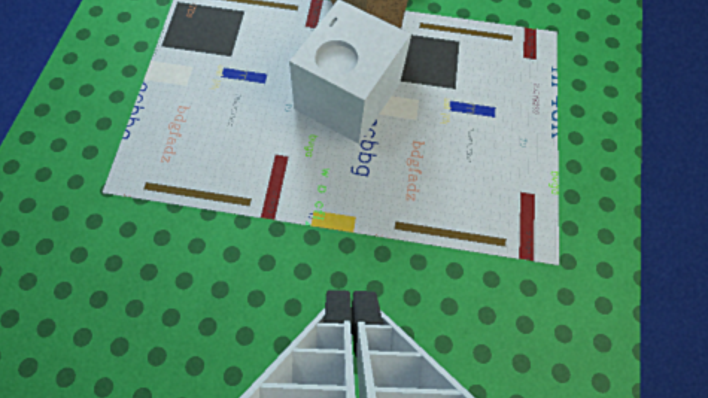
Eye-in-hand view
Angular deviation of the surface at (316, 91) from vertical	0°
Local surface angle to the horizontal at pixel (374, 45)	0°
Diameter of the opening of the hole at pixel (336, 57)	4 centimeters
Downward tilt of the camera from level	66°
